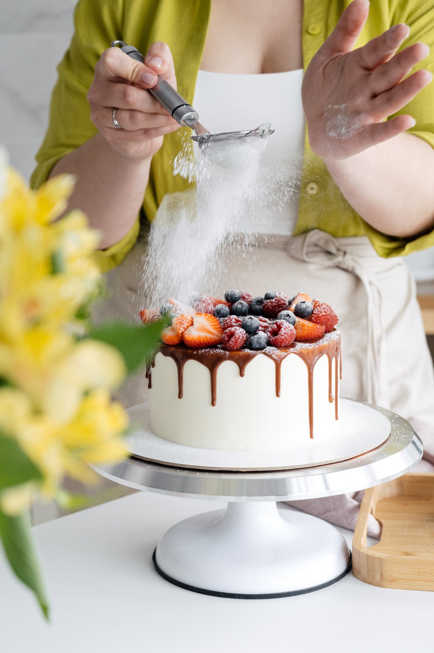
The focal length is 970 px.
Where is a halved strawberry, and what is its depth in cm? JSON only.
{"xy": [203, 331], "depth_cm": 88.6}
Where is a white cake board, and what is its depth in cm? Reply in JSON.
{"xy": [307, 455], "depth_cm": 84.1}
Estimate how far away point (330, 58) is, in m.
0.888
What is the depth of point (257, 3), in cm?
113.8
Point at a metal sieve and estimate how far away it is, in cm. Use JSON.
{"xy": [192, 115], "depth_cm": 89.9}
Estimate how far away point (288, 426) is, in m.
0.874
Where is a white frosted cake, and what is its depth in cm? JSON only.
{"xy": [248, 377], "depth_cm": 86.4}
